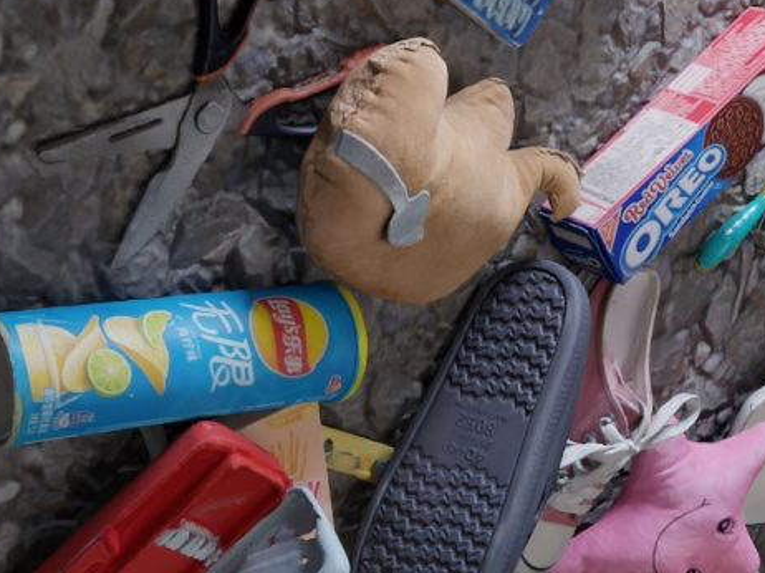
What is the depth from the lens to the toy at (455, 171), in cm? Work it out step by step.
Edge pixels: (314, 263), (510, 89)
True size parallel to the image plane ≈ 15.0 cm
Size in the image = √((510 − 314)² + (263 − 89)²) = 262 px
Focal length ≈ 1520 px
Depth = focal length × true size ÷ size in the image = 1520 × 15.0 ÷ 262 = 87.0 cm
